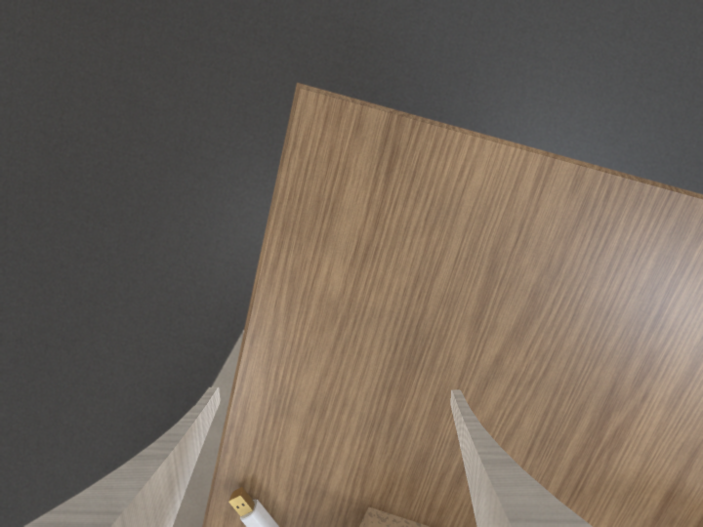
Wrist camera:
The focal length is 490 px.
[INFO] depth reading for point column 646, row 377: 24.4 centimeters
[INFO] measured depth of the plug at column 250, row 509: 26.6 centimeters
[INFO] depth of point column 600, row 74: 100.5 centimeters
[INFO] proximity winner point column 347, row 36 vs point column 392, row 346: Point column 392, row 346
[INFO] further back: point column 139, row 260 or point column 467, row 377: Point column 139, row 260
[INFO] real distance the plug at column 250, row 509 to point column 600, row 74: 106.5 centimeters
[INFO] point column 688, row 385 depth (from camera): 24.5 centimeters
